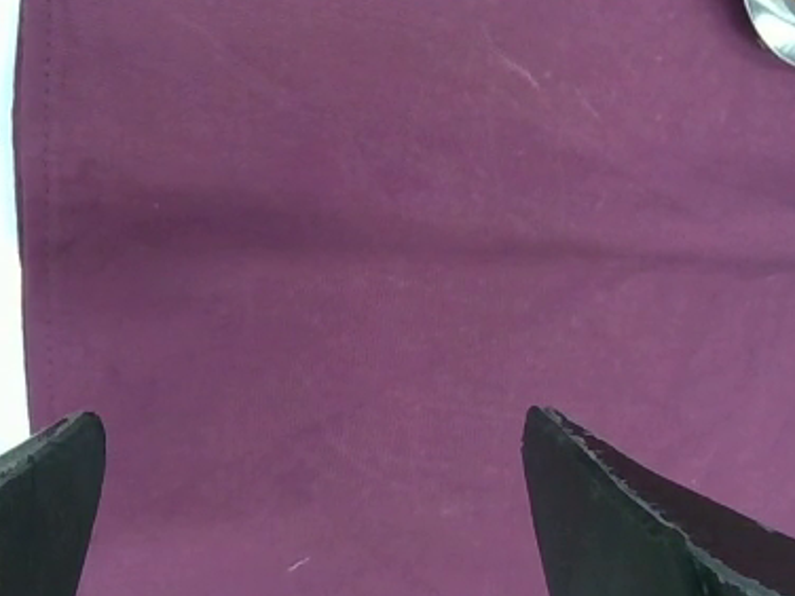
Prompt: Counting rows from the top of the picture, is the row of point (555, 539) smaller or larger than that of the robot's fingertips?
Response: Larger.

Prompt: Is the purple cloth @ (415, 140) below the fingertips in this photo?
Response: No.

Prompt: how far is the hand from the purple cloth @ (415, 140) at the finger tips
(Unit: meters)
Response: Around 0.097 m.

